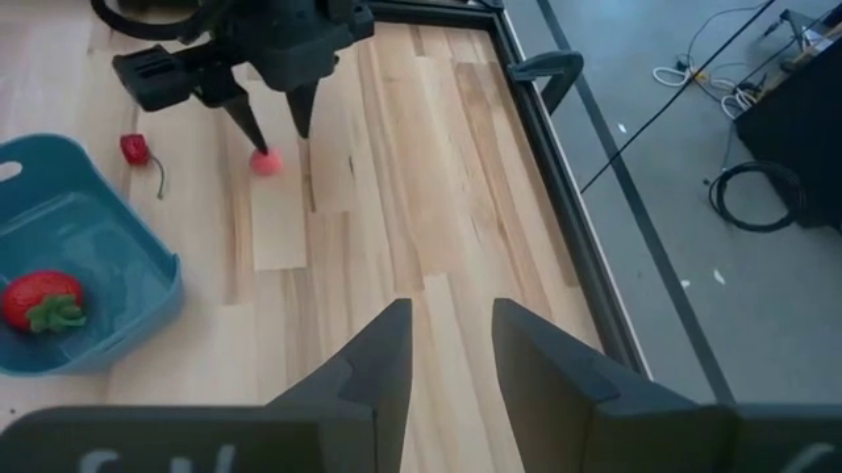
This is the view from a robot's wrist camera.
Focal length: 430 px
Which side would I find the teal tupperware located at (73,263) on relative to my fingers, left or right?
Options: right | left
left

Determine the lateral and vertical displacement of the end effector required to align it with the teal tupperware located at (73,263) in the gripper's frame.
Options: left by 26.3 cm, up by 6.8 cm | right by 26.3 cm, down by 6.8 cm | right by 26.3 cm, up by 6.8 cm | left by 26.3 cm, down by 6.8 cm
left by 26.3 cm, down by 6.8 cm

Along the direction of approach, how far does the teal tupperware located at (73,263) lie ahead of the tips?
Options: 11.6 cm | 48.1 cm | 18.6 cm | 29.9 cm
18.6 cm

